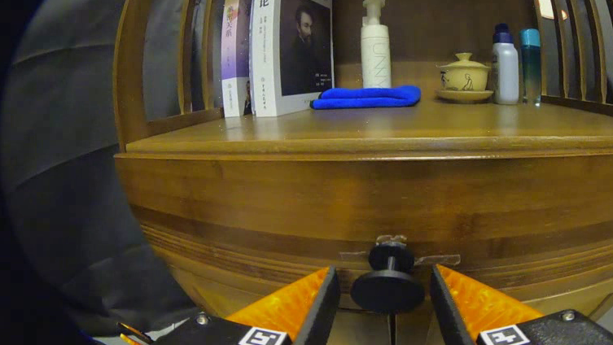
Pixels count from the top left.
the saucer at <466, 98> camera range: 11.6 inches.
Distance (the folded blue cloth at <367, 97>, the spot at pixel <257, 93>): 5.5 inches.
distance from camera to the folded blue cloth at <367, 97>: 12.7 inches.
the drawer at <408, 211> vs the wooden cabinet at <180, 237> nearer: The drawer.
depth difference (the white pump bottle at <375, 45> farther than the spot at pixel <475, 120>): 6.5 inches.
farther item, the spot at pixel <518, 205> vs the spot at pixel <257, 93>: The spot at pixel <257, 93>.
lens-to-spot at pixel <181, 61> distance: 11.7 inches.
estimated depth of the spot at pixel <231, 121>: 12.3 inches.
